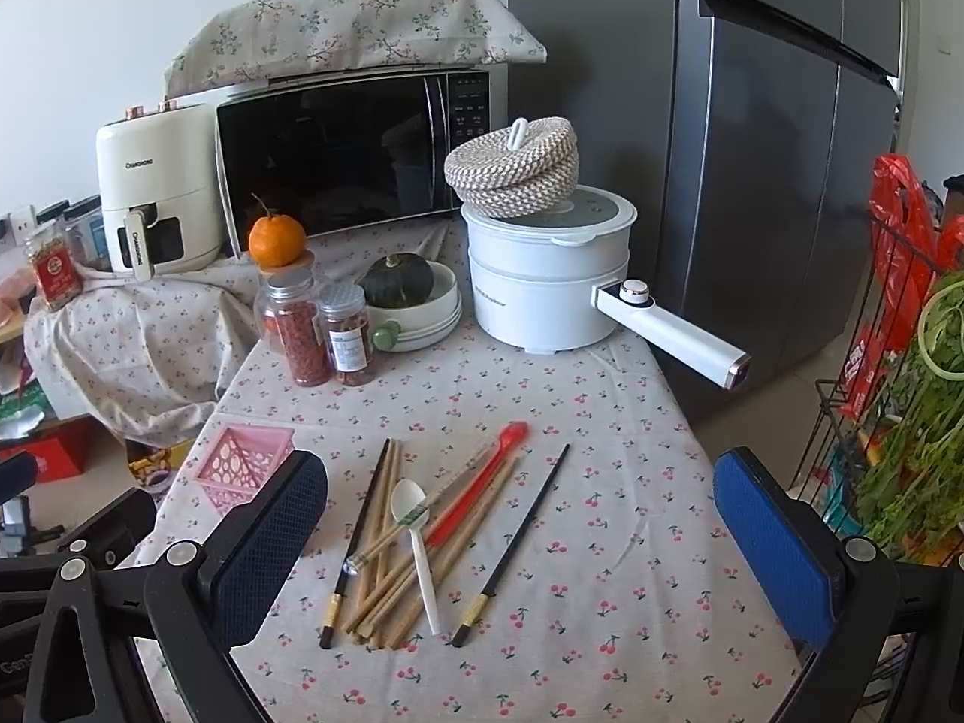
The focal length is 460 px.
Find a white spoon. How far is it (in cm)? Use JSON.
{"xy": [405, 495], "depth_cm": 40.9}
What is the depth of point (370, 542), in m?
0.365
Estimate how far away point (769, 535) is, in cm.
7.9
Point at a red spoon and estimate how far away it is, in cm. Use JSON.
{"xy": [513, 434], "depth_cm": 49.4}
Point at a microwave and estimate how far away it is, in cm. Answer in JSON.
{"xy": [338, 152], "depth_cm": 64.7}
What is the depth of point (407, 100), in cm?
65.5
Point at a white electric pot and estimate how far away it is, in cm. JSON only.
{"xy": [547, 275], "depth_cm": 55.3}
